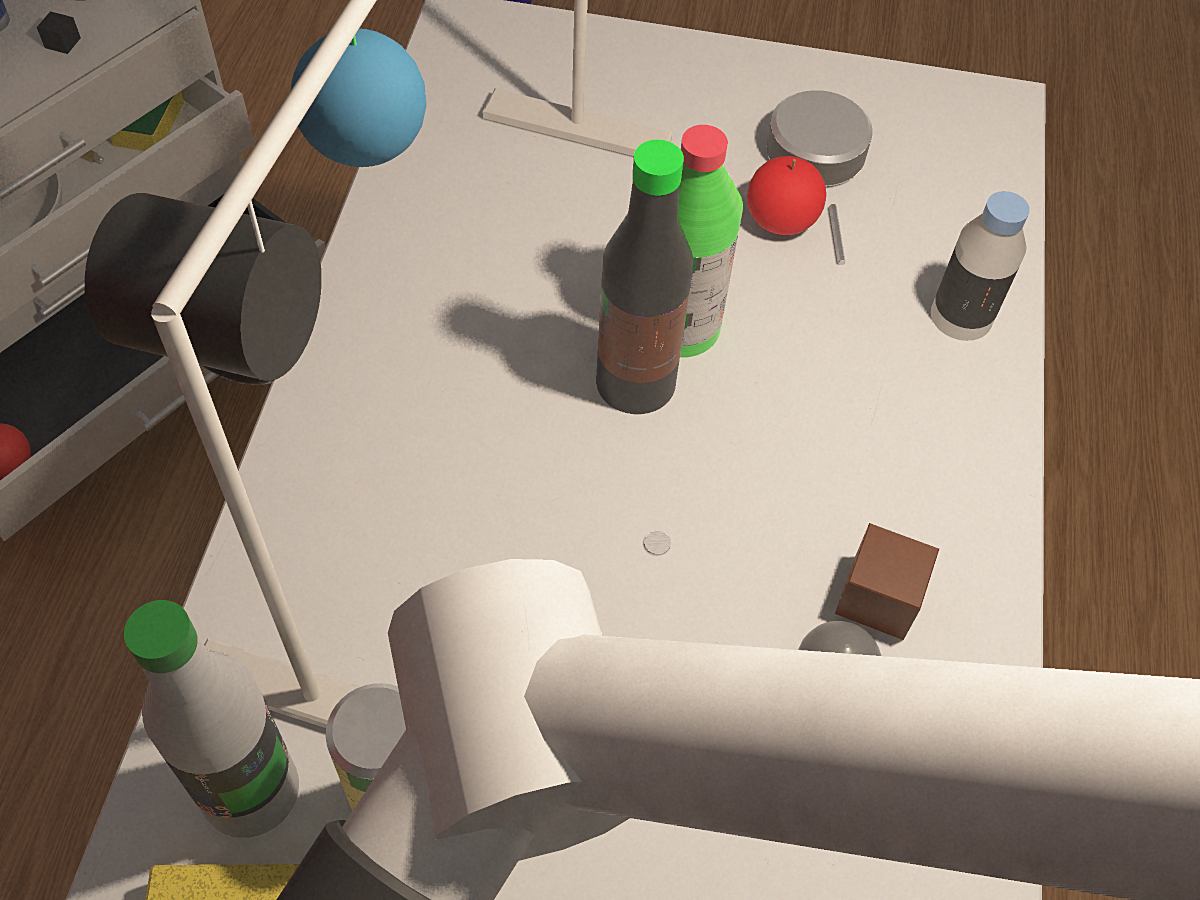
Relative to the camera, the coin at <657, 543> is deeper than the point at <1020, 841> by 53.4 cm.
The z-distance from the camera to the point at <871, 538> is 86.5 cm.
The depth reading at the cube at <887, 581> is 84.8 cm.
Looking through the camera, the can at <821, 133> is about 108.6 cm away.
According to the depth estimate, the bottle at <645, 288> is 85.1 cm from the camera.
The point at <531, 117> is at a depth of 111.6 cm.
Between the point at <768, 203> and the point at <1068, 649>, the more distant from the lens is the point at <1068, 649>.
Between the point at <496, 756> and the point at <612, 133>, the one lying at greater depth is the point at <612, 133>.
